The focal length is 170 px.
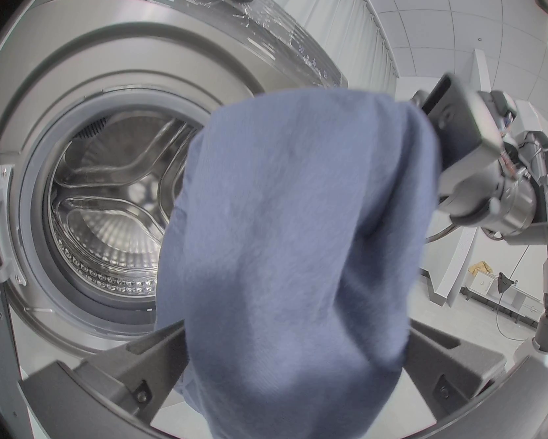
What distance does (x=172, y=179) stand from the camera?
0.41m

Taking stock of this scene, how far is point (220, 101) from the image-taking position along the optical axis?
180 mm

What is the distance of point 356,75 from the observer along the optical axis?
1137 millimetres

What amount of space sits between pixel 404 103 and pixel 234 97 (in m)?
0.20

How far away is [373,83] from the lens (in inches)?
53.58

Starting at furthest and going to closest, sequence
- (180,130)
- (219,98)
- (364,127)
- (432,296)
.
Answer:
1. (432,296)
2. (180,130)
3. (219,98)
4. (364,127)

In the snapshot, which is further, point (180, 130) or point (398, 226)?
point (180, 130)

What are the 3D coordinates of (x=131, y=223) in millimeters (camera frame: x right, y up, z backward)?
(-375, -8, -378)

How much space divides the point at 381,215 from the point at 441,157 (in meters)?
0.05

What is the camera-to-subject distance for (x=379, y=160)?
58 mm

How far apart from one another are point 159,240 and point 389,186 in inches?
21.12

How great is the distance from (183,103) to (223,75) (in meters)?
0.06

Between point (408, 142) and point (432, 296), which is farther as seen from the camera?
point (432, 296)

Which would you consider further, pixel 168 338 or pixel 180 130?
pixel 180 130

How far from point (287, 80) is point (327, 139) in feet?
0.76

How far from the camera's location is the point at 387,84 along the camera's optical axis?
1.63 metres

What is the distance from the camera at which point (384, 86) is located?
1.56m

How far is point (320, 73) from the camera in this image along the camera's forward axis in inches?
9.15

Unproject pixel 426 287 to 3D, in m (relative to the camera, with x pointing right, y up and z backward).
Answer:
(1.701, -0.759, -1.397)

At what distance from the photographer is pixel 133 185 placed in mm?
358

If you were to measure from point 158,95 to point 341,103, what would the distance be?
0.591 feet

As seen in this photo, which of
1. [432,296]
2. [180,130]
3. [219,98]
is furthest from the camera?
[432,296]

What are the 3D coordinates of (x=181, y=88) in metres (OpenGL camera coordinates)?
(-0.103, 0.141, -0.147)
